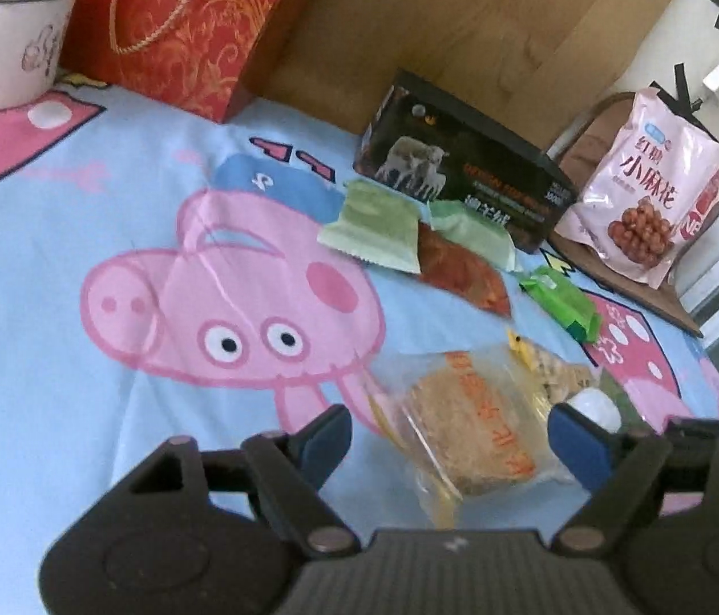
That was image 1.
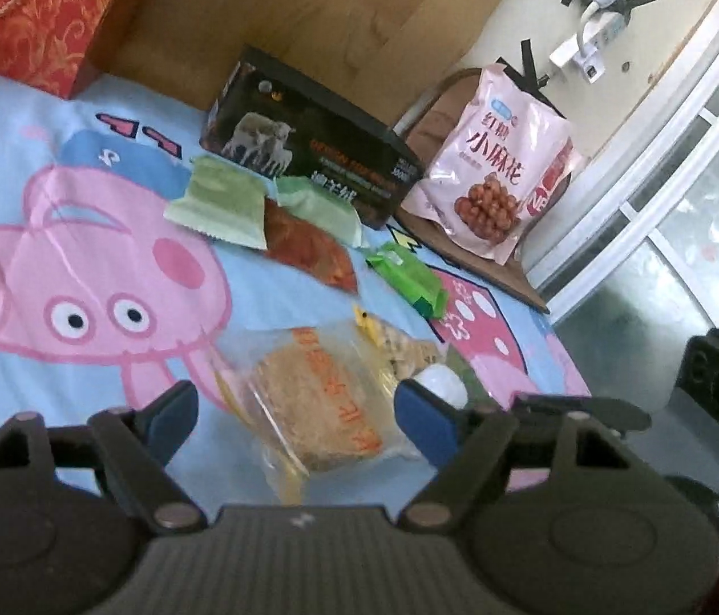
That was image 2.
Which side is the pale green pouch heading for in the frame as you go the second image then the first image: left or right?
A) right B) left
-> A
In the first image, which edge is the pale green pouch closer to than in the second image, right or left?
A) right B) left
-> A
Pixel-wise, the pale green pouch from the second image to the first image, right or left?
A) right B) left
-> A
